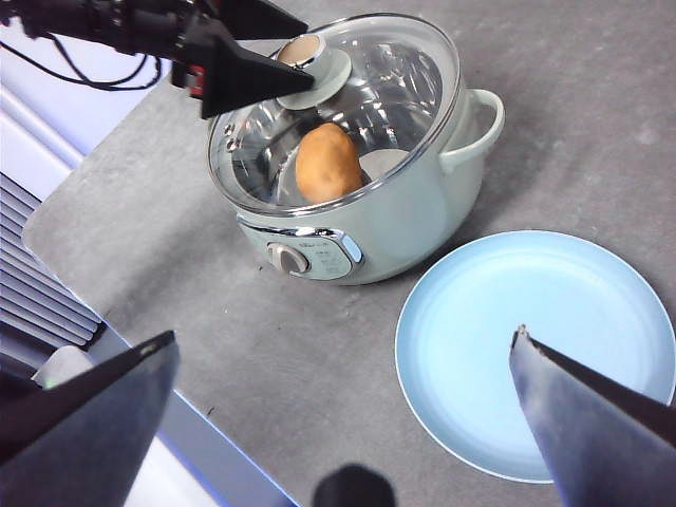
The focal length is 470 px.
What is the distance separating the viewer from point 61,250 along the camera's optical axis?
2.304 ft

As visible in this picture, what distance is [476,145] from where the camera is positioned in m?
0.359

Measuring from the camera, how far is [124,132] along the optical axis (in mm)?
826

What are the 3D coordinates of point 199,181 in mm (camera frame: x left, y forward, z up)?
(208, 673, 100)

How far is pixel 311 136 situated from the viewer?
18.29 inches

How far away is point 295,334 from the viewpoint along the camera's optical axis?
477 millimetres

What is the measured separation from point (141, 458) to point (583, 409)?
0.099m

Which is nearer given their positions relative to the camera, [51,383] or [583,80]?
[583,80]

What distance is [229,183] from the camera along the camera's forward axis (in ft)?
1.424

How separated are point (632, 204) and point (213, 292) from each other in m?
0.432

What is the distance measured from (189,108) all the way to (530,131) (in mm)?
548

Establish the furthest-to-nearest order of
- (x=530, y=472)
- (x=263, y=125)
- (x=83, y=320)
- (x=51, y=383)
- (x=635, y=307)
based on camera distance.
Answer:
1. (x=83, y=320)
2. (x=51, y=383)
3. (x=263, y=125)
4. (x=635, y=307)
5. (x=530, y=472)

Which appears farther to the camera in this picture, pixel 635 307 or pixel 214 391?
pixel 214 391

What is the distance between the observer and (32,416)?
83 mm

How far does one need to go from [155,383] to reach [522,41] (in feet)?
1.973

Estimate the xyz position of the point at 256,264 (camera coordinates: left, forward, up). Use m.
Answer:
(0.104, 0.548, -0.015)

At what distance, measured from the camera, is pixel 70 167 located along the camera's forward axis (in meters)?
1.465

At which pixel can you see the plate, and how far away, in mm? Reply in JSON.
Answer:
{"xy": [475, 338], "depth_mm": 402}
